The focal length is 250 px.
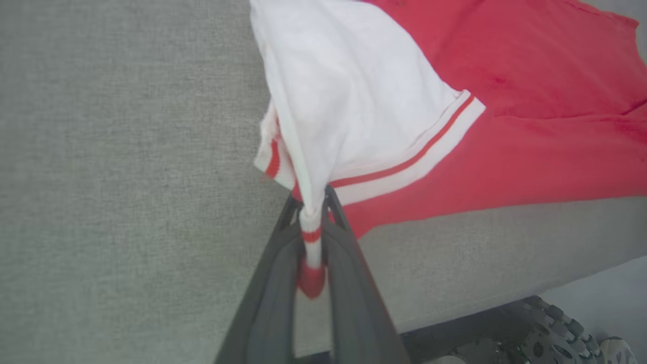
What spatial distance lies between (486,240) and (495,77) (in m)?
0.14

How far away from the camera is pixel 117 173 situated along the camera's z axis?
0.470 ft

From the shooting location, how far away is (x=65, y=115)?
0.14 m

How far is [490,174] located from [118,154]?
25.0 centimetres

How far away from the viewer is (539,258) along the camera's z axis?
0.667 ft

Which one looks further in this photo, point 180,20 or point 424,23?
point 424,23

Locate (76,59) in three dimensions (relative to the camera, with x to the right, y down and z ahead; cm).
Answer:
(-15.8, -7.4, 15.1)

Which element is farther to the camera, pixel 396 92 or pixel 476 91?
pixel 476 91

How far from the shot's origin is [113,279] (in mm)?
136

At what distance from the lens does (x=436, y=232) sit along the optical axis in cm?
18.3

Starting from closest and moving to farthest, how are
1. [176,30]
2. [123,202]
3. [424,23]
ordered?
1. [123,202]
2. [176,30]
3. [424,23]

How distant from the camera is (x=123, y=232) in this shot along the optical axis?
14.0 centimetres

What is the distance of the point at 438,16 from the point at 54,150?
0.932 feet

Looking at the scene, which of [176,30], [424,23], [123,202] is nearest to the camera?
[123,202]

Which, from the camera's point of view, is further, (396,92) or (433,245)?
(433,245)

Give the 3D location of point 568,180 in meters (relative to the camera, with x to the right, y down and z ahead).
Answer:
(0.208, 0.006, 0.200)

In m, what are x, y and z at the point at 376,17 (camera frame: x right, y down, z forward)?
(0.037, -0.104, 0.164)

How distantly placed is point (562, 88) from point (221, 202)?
31.3 cm

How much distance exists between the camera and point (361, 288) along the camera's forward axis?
6.2 centimetres

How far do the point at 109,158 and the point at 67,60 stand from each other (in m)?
0.07

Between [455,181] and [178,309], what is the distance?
0.20 m

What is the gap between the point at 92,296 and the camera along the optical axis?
0.437 feet

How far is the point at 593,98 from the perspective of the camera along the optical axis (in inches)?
9.05
